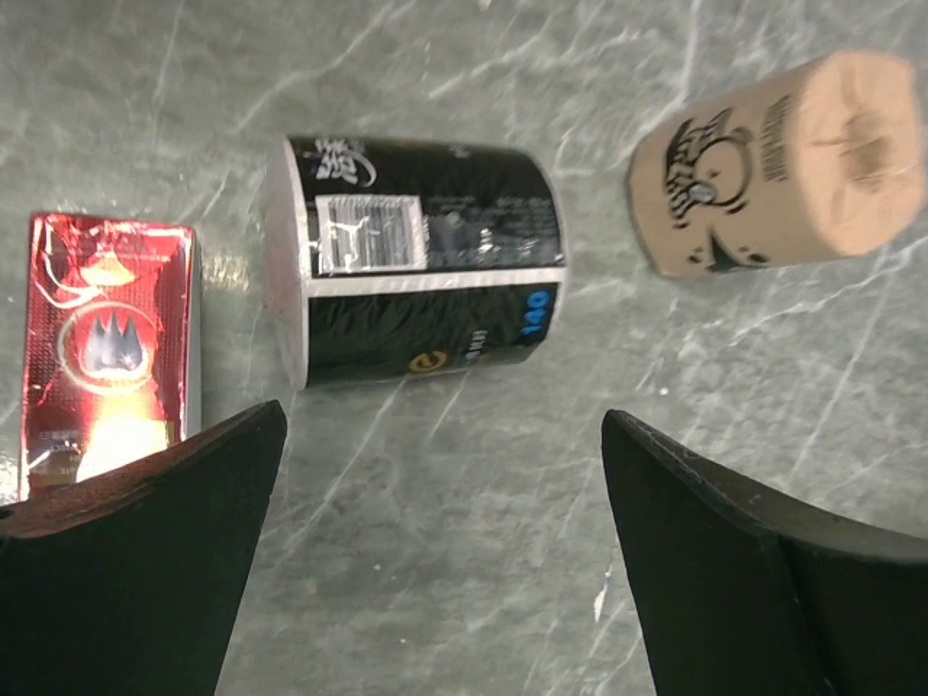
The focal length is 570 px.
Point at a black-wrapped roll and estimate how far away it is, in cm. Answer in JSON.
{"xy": [416, 260], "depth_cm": 19.7}
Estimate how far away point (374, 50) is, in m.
0.290
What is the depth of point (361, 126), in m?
0.288
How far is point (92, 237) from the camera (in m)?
0.207
